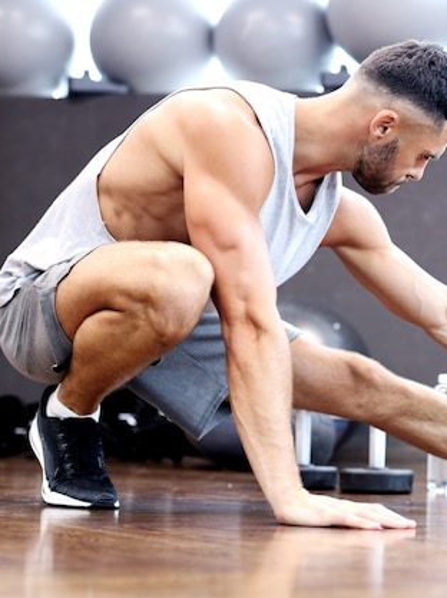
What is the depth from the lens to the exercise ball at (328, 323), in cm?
459.0
